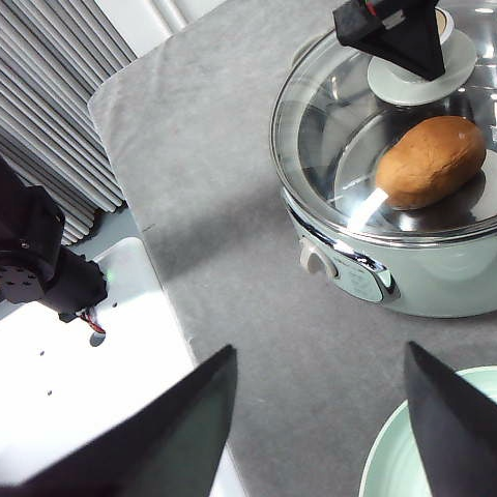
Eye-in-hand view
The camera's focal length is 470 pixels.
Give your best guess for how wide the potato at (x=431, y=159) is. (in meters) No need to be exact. 0.08 m
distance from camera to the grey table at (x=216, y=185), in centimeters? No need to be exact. 55 cm
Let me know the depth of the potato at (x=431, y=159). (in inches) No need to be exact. 14 in
